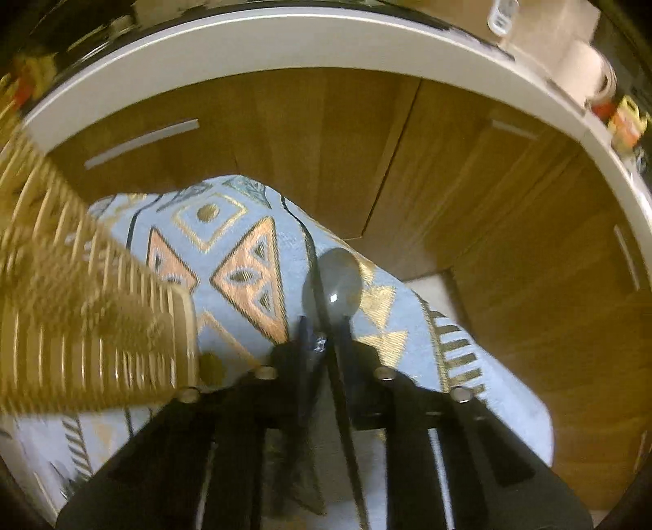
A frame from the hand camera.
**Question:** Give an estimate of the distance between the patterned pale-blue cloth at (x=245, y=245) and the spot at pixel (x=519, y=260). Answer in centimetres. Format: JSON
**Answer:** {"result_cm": 72}

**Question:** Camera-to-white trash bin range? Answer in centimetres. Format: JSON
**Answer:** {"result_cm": null}

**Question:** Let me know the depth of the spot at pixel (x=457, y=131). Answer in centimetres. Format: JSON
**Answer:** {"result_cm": 27}

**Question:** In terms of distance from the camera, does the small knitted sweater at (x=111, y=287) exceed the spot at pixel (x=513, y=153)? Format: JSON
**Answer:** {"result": null}

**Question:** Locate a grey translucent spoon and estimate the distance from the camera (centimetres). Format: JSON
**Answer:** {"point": [334, 281], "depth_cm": 13}

